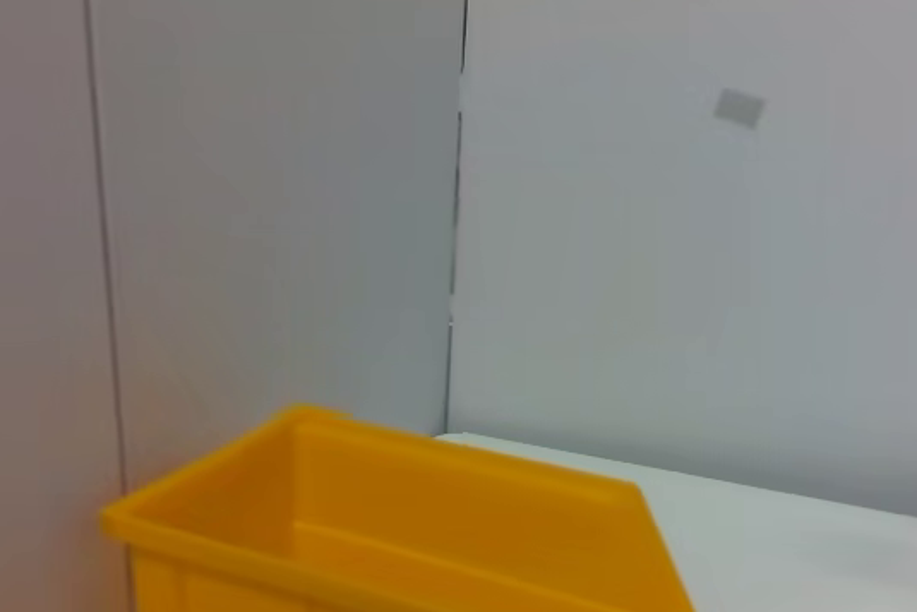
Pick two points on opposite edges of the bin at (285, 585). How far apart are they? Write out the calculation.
Physical span ≈ 23.6 cm
Edge pixels: (137, 603), (688, 603)
Span in pixels = 688 - 137 = 551 px
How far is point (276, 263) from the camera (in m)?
0.547
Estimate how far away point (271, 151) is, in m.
0.525
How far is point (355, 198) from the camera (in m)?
0.621
